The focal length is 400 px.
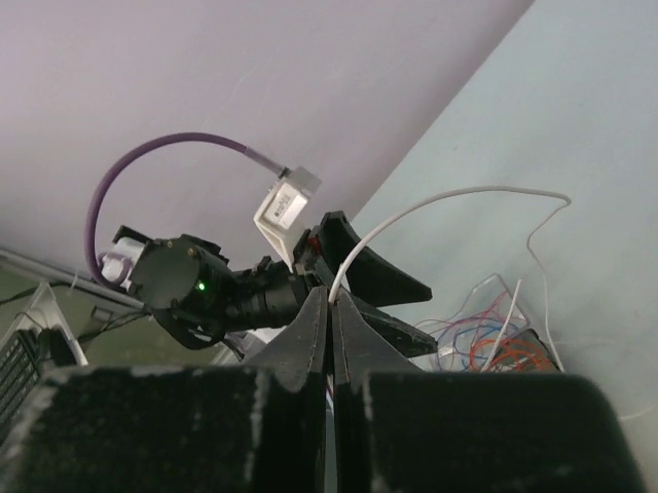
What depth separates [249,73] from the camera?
692 mm

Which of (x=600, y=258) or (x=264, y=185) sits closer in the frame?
(x=600, y=258)

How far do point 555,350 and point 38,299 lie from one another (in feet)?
2.72

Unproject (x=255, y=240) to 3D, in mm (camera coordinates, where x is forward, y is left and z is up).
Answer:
(860, 157, 8)

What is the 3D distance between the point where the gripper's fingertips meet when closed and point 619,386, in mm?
395

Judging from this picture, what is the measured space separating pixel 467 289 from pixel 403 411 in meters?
0.57

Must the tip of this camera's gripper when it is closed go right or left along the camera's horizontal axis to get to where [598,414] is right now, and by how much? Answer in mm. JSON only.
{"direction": "right", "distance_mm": 22}

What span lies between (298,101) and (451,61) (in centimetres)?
32.4

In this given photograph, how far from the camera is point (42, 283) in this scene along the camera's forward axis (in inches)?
28.36

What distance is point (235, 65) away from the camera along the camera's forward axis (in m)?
0.68

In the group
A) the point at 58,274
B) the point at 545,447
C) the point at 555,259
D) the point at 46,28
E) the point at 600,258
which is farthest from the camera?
the point at 58,274

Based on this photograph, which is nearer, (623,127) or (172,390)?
(172,390)

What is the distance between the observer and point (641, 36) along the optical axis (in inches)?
21.42

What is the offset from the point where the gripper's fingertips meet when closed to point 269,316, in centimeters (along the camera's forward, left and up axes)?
(18.8, 4.9, -4.4)

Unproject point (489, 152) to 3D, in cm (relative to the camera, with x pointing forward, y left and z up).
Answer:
(65.4, -26.5, 15.1)

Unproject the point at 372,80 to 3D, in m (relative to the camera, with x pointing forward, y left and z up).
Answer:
(0.768, -0.084, 0.315)

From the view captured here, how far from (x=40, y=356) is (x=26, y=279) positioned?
0.480ft

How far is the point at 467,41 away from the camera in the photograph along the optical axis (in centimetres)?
78.6

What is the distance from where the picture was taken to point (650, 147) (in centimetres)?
46.8

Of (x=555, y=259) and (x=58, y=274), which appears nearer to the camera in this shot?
(x=555, y=259)

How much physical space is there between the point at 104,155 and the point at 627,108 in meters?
0.79

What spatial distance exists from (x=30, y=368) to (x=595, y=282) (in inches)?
35.06

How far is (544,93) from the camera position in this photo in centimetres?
62.4

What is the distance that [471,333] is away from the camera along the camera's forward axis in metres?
0.53

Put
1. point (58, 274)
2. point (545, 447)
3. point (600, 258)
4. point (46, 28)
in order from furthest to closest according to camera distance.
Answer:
1. point (58, 274)
2. point (46, 28)
3. point (600, 258)
4. point (545, 447)

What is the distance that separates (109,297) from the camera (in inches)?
30.82

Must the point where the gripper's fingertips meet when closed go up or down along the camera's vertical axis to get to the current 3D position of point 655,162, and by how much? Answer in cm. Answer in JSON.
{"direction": "up", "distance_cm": 11.1}
